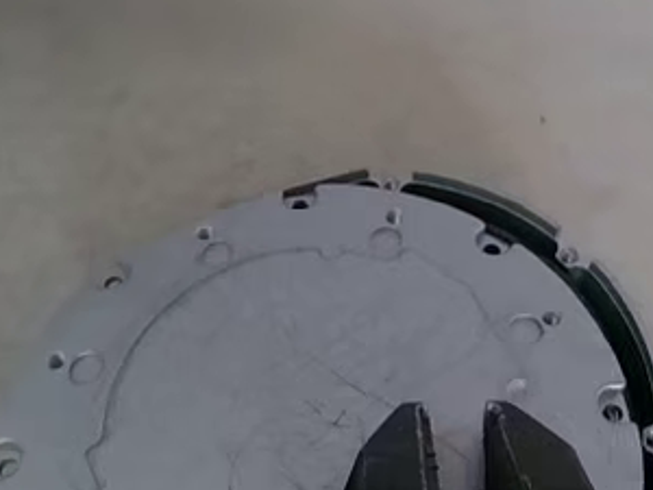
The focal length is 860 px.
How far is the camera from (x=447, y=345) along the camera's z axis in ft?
0.370

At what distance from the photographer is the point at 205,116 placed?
191 mm

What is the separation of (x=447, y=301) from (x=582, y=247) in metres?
0.054

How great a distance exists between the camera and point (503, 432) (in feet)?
0.303

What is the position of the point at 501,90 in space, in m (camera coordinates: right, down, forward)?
(0.038, -0.033, 0.186)

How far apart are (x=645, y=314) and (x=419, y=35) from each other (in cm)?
8.4

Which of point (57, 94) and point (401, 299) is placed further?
point (57, 94)

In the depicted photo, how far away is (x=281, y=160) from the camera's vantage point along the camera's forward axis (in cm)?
18.1

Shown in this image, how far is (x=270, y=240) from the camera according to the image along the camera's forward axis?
128 mm

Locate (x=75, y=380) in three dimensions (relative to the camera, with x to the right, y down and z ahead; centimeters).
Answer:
(-3.4, 1.9, 11.8)

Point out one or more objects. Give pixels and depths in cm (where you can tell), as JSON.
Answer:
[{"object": "motor housing", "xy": [614, 332]}, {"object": "lid", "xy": [301, 484], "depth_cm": 10.3}]

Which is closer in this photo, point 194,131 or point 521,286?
point 521,286

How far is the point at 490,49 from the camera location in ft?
0.636

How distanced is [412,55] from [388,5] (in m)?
0.018

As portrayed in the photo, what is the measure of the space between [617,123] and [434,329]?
8.6cm

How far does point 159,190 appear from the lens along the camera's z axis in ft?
0.591

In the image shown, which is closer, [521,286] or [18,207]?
[521,286]

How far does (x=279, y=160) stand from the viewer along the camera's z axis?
0.593ft
